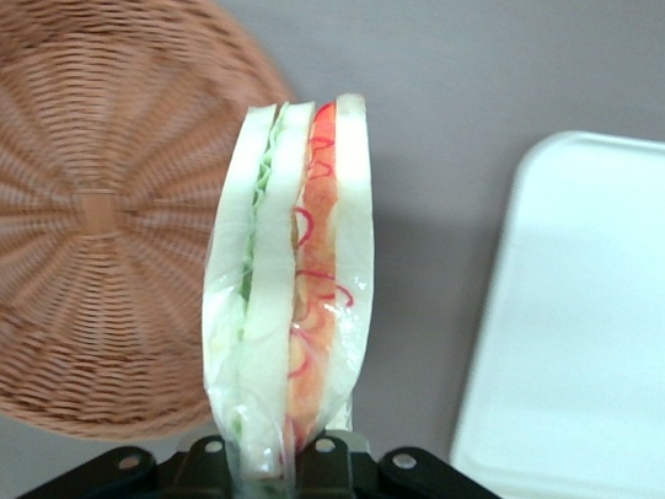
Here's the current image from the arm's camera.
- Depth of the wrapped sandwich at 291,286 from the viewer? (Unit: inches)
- Roughly 5 in from the viewpoint.
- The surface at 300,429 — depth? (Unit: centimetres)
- 12 cm from the camera.
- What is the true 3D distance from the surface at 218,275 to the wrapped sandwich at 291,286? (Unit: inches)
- Somewhere around 1 in.
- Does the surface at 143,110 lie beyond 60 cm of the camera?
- No
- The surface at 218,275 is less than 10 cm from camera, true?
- No
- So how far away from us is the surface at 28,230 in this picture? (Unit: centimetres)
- 32 cm, roughly.
